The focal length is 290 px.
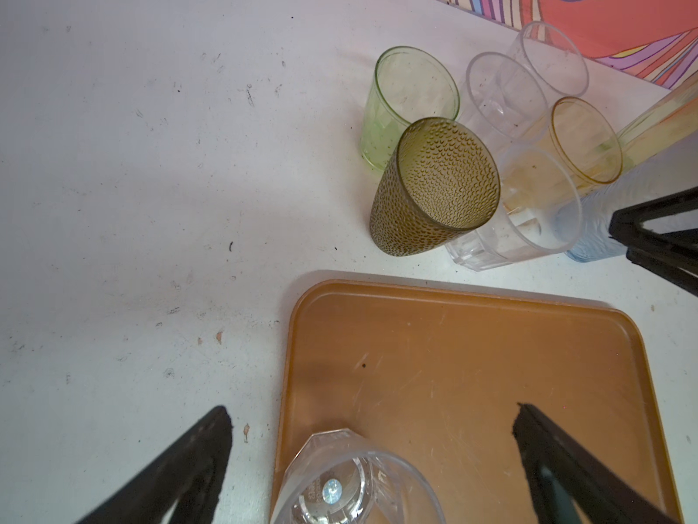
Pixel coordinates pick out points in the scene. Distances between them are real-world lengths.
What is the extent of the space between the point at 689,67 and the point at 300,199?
0.762 m

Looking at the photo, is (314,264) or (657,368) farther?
(657,368)

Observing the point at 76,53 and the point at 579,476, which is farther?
the point at 76,53

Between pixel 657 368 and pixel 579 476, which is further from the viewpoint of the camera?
pixel 657 368

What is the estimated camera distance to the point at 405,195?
0.174m

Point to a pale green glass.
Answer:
(404, 99)

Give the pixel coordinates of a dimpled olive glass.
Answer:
(441, 181)

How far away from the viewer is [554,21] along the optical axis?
43.1 cm

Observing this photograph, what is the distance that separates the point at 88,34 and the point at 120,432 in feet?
0.936

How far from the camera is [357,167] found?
0.283 meters

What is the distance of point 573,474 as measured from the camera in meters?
0.062

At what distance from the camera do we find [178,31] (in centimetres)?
27.4

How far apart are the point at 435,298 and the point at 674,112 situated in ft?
0.995

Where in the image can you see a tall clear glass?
(486, 249)

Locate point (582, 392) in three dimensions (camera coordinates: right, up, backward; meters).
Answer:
(0.234, -0.122, -0.276)

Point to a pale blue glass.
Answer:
(599,228)

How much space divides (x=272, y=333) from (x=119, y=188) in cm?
14.9

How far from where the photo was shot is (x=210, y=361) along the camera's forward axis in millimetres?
214

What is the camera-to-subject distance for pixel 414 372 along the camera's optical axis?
0.792ft

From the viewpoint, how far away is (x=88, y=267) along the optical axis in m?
0.212

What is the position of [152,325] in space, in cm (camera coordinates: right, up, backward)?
(-13.2, -4.0, -21.2)
